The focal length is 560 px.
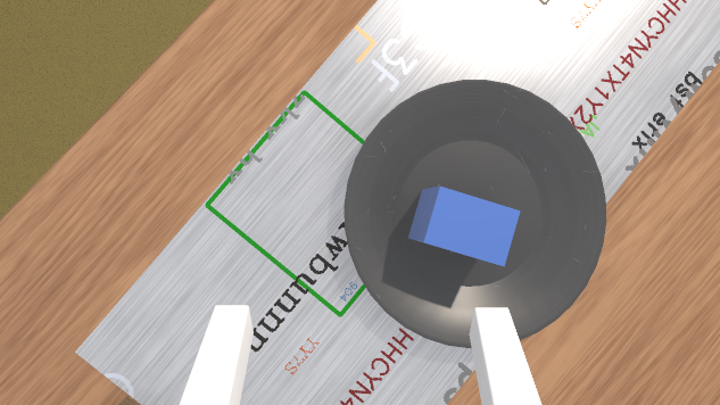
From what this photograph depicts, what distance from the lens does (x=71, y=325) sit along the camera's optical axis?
0.39m

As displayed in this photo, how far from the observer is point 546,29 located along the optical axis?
0.42 m

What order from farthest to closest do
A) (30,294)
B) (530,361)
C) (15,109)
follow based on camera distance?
(15,109)
(530,361)
(30,294)

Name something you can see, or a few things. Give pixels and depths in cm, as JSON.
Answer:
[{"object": "block", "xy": [464, 224], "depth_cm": 35.6}, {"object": "plate", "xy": [490, 164], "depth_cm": 41.5}]

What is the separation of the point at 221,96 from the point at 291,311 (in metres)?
0.16

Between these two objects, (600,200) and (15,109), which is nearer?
(600,200)

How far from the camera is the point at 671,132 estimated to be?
0.43m

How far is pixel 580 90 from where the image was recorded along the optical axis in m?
0.43

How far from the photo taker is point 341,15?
1.349 ft

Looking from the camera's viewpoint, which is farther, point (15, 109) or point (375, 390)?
point (15, 109)

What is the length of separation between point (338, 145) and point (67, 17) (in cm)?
103.7

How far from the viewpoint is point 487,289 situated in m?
0.41

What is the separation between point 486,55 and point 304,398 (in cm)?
28.5

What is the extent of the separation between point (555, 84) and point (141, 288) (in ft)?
1.10

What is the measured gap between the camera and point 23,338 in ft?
1.27

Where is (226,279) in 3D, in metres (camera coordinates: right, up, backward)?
(-0.095, -0.055, -0.401)

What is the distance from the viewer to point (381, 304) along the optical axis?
389 mm

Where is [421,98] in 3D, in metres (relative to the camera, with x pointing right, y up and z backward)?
(0.043, 0.073, -0.394)
